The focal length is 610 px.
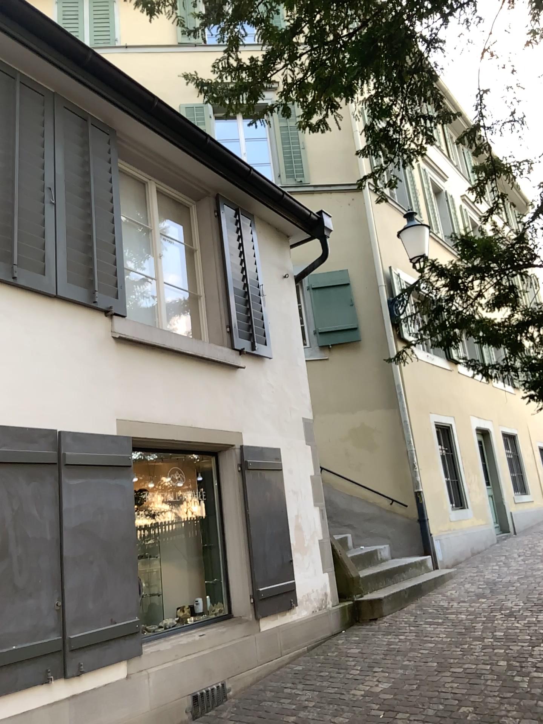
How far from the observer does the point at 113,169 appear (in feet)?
16.1

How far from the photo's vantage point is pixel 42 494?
3613 mm

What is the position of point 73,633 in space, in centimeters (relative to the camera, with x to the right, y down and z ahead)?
(-117, 160, 356)

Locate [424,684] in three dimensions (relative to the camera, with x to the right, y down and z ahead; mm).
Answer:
(1074, 2298, 4301)

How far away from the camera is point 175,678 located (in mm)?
4172

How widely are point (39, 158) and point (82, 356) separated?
1.42 m

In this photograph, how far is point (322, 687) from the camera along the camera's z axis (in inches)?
176

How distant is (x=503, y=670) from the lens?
441 cm

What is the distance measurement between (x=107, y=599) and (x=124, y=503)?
61cm

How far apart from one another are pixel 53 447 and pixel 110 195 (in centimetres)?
211

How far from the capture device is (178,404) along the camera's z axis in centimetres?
495

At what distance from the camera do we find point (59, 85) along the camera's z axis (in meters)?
4.45

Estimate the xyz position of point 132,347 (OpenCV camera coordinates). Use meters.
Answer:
(-1.07, -0.09, 4.63)

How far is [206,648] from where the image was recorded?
451cm

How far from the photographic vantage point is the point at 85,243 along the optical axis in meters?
4.44

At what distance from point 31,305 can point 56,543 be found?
4.93 feet
